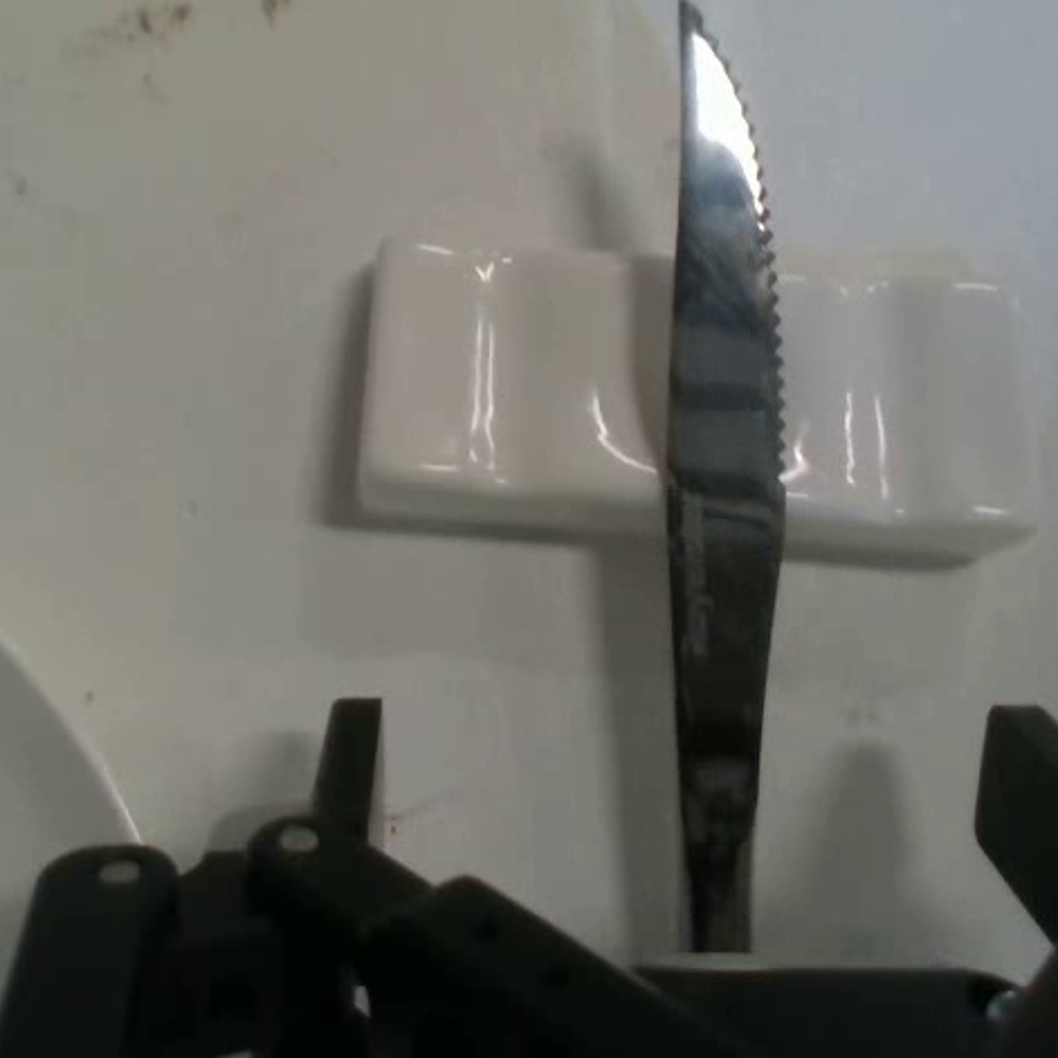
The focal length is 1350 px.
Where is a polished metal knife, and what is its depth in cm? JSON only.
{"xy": [726, 495], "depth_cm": 19.6}
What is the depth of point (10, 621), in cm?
20.2
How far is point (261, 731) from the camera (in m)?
0.201
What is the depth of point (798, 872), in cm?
20.5
